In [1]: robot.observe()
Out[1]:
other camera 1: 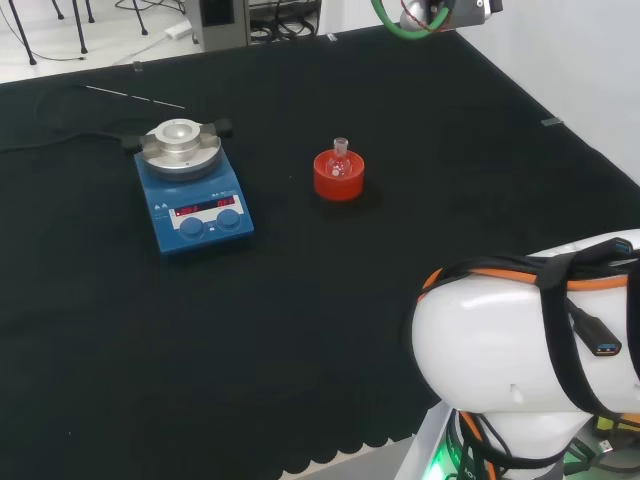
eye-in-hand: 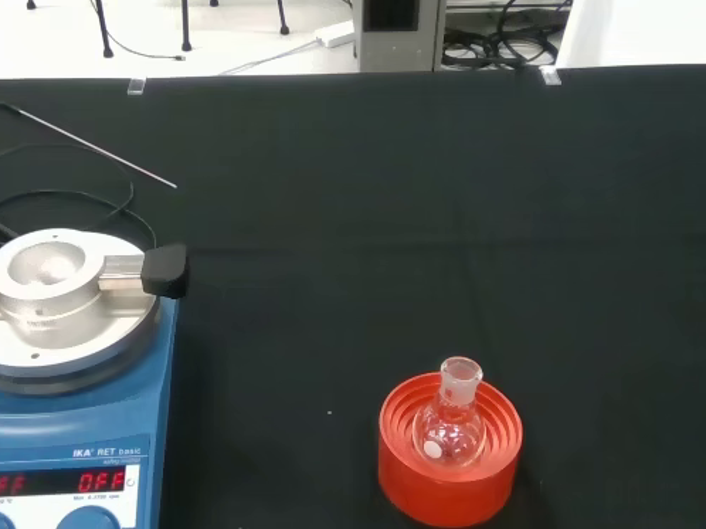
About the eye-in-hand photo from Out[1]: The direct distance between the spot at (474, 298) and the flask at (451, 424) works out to 0.204 m.
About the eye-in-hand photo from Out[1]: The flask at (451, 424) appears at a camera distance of 0.567 m.
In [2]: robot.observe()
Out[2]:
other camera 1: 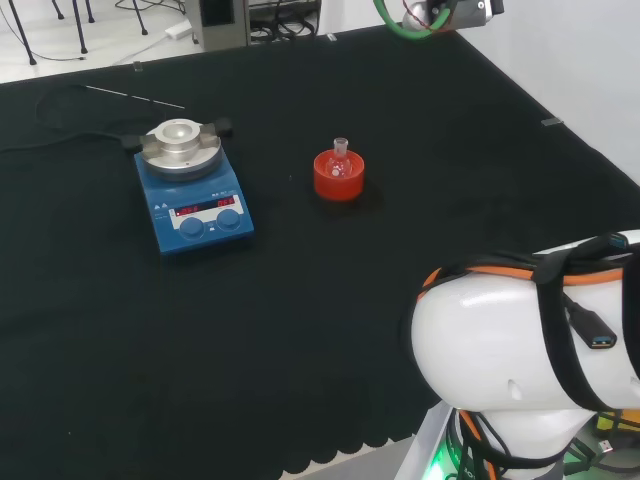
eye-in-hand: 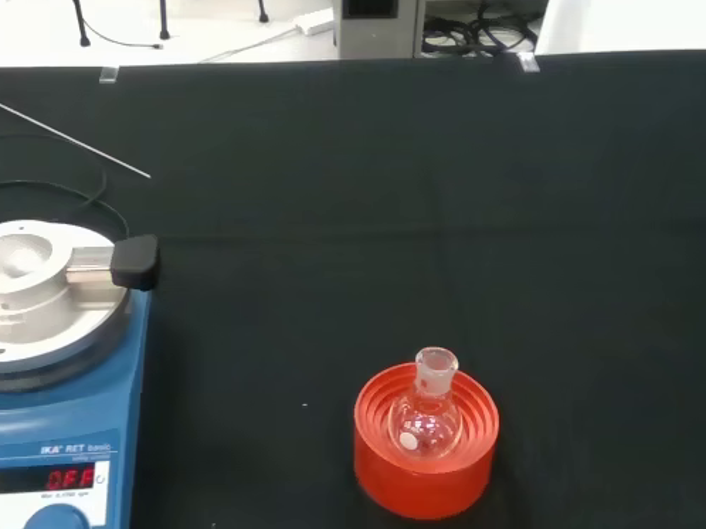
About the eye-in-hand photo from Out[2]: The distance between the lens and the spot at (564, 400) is 0.650 m.
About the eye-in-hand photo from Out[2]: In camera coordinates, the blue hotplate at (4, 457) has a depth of 0.534 m.
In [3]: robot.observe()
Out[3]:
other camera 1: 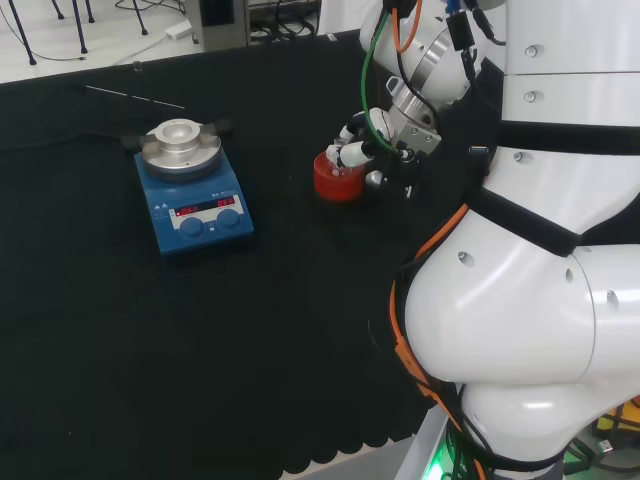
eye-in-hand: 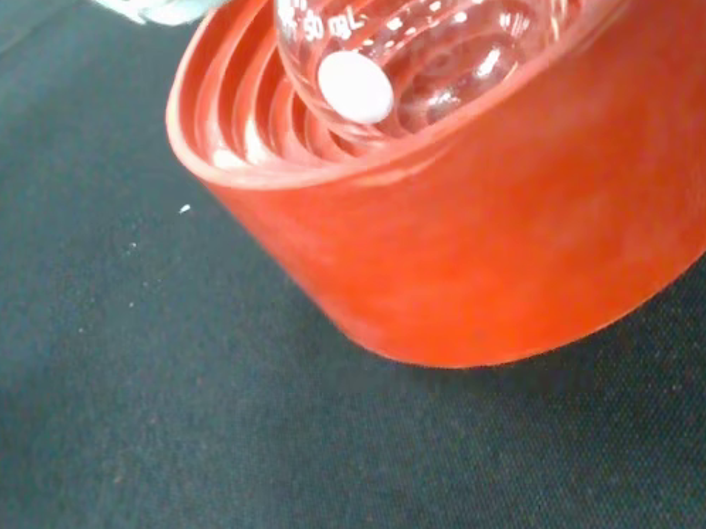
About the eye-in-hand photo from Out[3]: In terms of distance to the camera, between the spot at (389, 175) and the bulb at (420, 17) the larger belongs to the bulb at (420, 17).
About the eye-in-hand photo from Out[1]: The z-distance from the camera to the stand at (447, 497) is 0.554 m.
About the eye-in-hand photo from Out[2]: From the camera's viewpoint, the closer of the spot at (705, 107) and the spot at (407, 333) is the spot at (407, 333).
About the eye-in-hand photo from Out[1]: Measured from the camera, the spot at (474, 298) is 0.752 m away.
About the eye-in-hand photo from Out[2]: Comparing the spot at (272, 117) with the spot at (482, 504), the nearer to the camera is the spot at (482, 504).
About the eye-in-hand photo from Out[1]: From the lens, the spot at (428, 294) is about 0.756 m away.
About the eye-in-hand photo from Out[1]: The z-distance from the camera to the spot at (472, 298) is 0.752 m.
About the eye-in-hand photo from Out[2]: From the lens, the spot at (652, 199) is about 0.853 m away.
